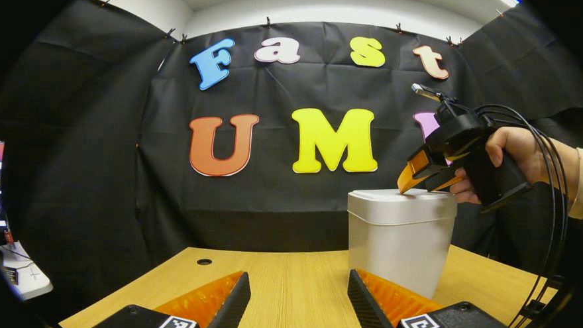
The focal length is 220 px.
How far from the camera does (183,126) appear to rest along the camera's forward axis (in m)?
0.809

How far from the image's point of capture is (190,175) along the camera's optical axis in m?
0.774

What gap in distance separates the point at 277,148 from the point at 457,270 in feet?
2.637

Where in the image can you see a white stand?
[23, 271]

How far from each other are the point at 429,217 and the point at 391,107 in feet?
2.342

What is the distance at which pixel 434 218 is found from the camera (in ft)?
0.940

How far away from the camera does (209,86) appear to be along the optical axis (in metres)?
0.856

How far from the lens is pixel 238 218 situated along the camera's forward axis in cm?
75.5

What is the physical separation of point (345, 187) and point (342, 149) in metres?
0.171

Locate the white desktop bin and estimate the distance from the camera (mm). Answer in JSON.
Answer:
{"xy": [399, 244], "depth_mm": 287}

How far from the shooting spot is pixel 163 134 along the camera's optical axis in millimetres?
781

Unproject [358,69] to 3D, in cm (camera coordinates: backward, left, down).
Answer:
(-87.9, -30.7, -51.4)

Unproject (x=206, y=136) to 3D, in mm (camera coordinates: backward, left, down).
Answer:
(-811, 346, -132)

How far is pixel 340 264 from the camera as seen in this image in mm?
590

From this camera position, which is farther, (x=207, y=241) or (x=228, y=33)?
(x=228, y=33)

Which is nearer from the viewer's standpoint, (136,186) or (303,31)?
(136,186)

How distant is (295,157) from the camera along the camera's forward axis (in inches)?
32.09

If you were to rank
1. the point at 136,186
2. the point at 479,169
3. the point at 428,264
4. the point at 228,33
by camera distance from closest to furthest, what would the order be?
1. the point at 479,169
2. the point at 428,264
3. the point at 136,186
4. the point at 228,33

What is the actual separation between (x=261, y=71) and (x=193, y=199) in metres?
0.697

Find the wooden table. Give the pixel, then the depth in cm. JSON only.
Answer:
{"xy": [291, 314], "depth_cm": 31.8}
